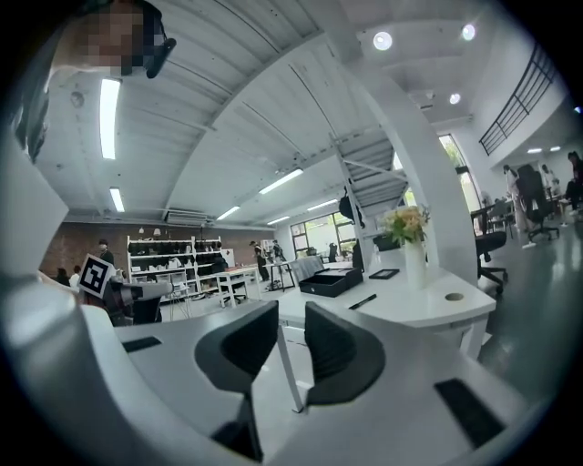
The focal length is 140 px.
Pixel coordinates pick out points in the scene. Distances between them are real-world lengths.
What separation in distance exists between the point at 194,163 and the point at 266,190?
1.68 meters

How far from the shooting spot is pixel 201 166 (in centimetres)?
231.8

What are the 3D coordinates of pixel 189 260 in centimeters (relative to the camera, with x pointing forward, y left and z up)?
(375.0, 340.0, -85.5)

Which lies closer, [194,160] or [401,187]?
[401,187]

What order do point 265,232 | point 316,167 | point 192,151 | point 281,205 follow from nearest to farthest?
point 192,151 < point 316,167 < point 281,205 < point 265,232

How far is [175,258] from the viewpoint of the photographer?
3399mm

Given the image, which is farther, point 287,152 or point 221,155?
point 287,152

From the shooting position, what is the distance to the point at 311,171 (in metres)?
3.46

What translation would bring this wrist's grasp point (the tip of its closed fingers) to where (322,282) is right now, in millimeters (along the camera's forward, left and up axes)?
(679, -178, -236)

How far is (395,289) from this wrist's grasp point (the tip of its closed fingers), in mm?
576

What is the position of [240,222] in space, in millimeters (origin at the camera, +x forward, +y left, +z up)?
(5237, 2167, 471)

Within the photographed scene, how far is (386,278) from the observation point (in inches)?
24.01

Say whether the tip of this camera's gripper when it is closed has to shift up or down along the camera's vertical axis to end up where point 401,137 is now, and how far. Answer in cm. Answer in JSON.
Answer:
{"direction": "up", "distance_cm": 65.6}

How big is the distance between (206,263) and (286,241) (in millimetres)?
3091

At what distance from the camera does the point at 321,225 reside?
5.22 m

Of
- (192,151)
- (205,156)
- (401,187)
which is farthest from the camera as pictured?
(205,156)

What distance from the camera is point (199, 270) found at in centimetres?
394.2

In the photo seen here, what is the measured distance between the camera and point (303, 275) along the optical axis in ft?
5.13

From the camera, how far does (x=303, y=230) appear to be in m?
5.28

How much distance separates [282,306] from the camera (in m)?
0.57

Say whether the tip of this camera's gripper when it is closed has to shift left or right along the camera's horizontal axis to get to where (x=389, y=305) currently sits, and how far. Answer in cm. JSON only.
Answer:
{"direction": "right", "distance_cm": 31.8}

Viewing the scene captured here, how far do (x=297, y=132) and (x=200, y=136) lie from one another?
157.6 cm

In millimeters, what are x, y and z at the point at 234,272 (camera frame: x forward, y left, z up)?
(2661, 1243, -797)

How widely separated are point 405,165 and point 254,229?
546.9cm

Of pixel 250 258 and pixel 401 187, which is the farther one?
pixel 250 258

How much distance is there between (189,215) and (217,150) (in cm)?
291.5

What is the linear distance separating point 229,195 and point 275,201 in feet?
5.66
